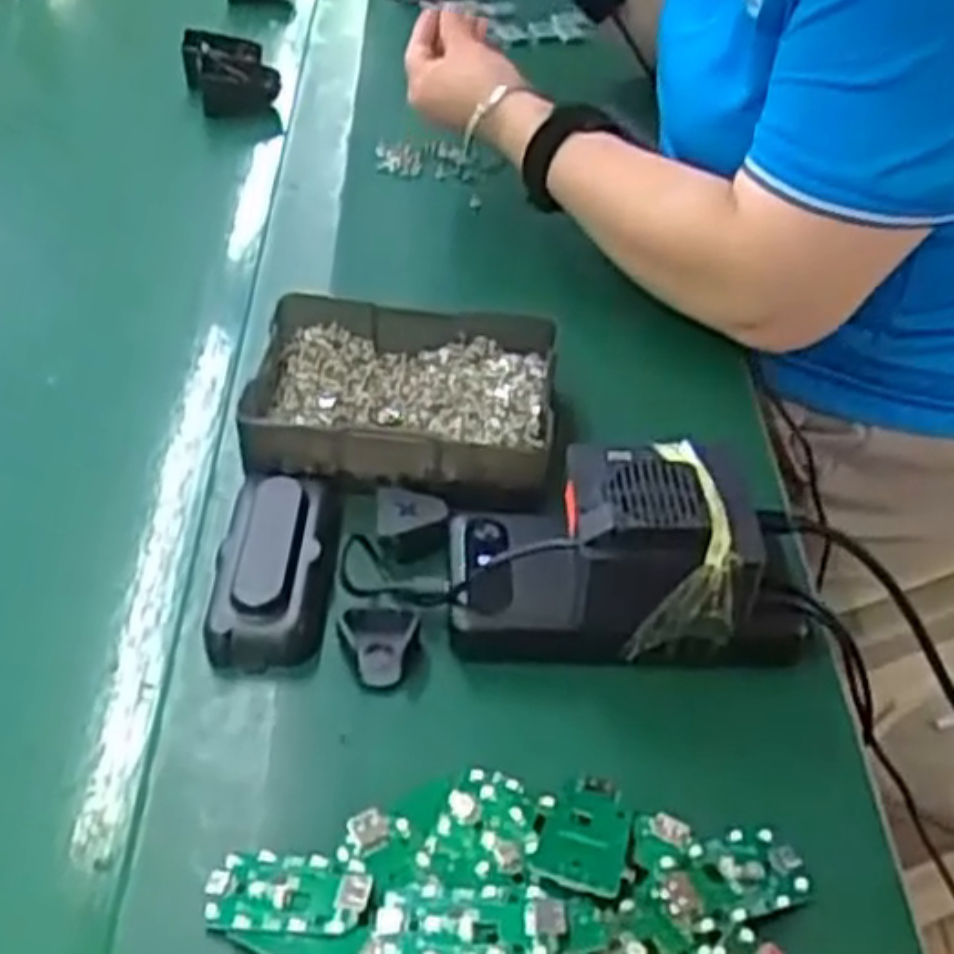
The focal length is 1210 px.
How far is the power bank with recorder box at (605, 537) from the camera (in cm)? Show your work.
Edges: (448, 558), (783, 551)
Physical size ≈ 15.0 cm
Size in pixels = √((783 − 448)² + (558 − 551)²) = 335 px
Distance = focal length × physical size / size in pixels = 1210 × 15.0 / 335 = 54.2 cm
